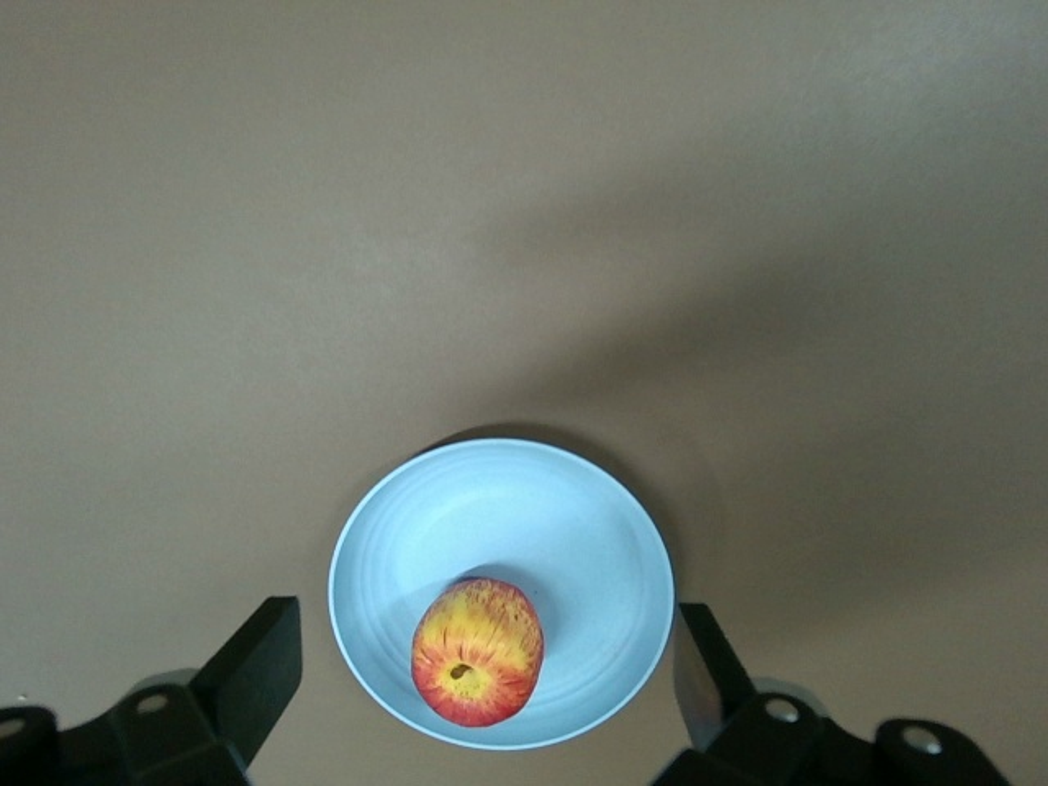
Wider than 0.09 m? I mean the red-and-yellow streaked apple. Answer: no
the light blue round plate, width
(Unit: metres) Round it. Answer: 0.20
I'd like to know the distance between the red-and-yellow streaked apple @ (x=477, y=650) and the light blue round plate @ (x=490, y=510). (Unit: metres) Round it. Answer: 0.08
Where along the depth axis is the red-and-yellow streaked apple, counting from the camera in metres? Round it. Answer: 0.33
